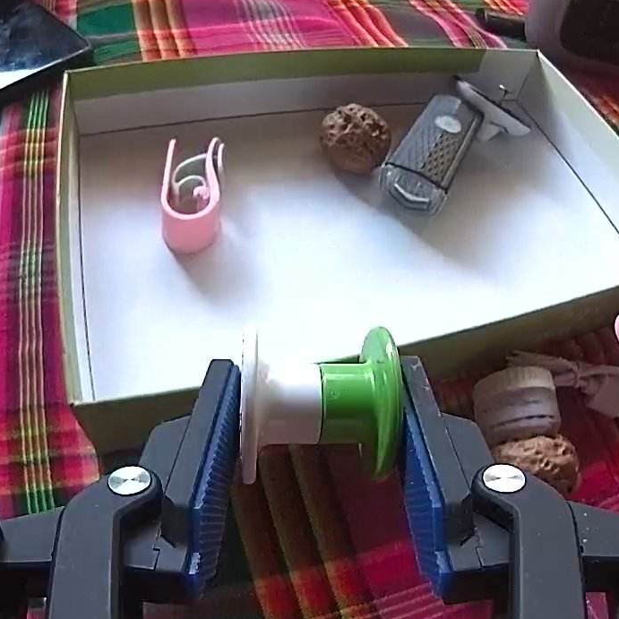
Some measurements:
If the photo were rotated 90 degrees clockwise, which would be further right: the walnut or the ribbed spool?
The walnut
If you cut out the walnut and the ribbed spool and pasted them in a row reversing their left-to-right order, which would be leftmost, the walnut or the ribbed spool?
The ribbed spool
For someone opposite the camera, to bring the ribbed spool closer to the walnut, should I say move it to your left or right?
Right
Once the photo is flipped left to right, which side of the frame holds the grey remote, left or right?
Left
